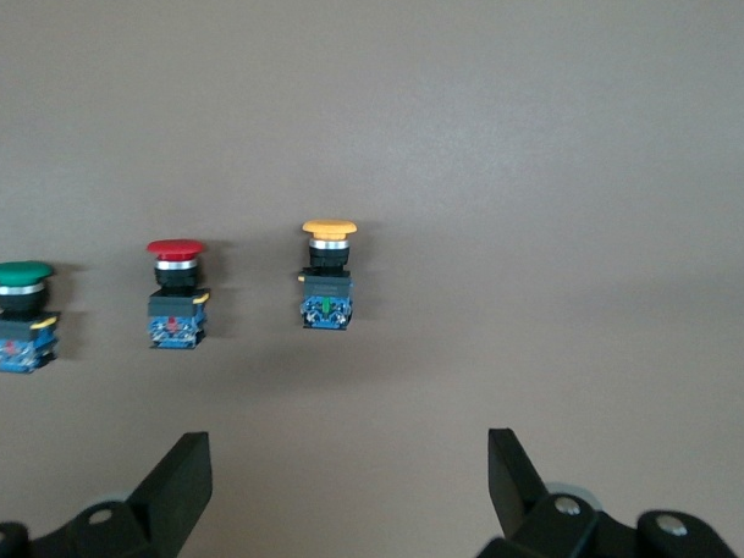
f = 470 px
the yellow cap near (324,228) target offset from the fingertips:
left: 1.1 inches, up: 2.6 inches, forward: 7.1 inches
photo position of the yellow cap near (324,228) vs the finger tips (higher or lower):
higher
